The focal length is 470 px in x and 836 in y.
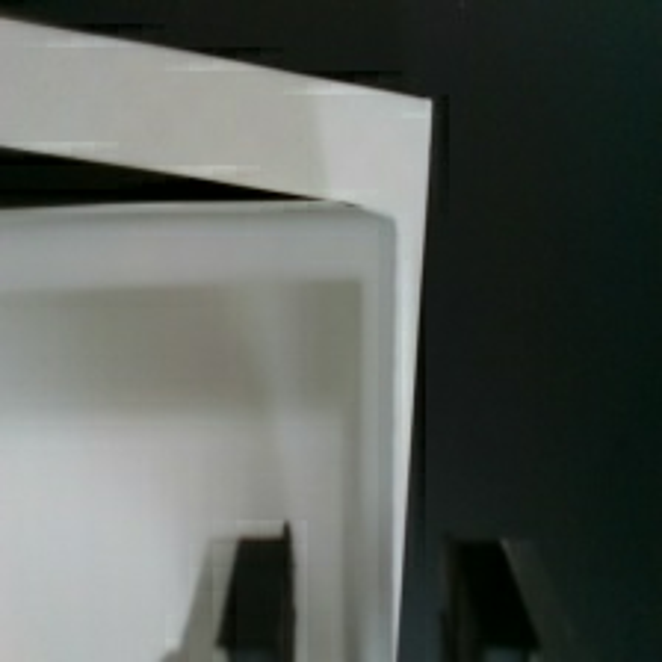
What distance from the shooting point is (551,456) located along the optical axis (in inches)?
7.50

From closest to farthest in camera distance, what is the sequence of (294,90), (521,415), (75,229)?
(294,90), (75,229), (521,415)

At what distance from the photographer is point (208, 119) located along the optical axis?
0.460 ft

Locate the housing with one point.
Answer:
(379,326)

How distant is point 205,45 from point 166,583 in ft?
0.371

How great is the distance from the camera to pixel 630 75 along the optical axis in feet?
0.592

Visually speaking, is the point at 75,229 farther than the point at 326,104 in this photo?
Yes

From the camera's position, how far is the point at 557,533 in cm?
19.4

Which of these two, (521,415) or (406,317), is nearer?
(406,317)

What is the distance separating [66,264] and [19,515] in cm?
5.6

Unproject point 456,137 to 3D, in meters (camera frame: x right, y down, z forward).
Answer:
(0.046, -0.040, 0.176)

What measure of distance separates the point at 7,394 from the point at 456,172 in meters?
0.171

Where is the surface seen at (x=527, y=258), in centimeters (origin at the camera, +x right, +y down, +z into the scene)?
(7.5, -1.5, 18.3)

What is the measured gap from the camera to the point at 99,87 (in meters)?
0.137

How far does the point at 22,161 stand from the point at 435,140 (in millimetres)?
146

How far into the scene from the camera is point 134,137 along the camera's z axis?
139mm

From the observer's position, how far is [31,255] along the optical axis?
16.5cm

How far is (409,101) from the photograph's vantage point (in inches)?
5.76
